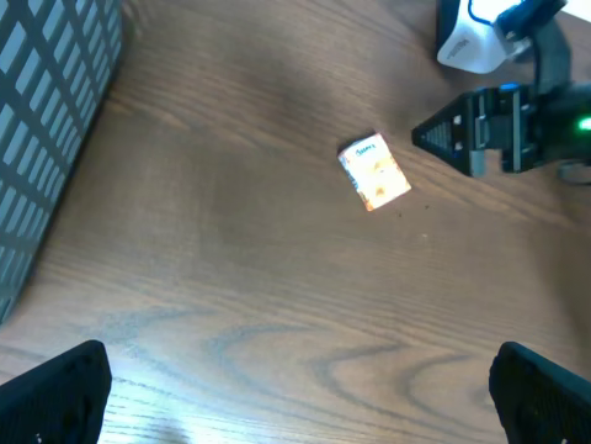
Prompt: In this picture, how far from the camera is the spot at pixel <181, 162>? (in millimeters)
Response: ~425mm

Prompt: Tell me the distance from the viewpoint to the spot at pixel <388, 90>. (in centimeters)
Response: ~50.3cm

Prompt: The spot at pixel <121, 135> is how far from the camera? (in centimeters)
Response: ~41.5cm

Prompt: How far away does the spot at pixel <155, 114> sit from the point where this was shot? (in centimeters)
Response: ~42.8cm

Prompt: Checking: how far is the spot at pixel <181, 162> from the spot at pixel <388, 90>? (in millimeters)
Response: ~270mm

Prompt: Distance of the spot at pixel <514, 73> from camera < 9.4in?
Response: no

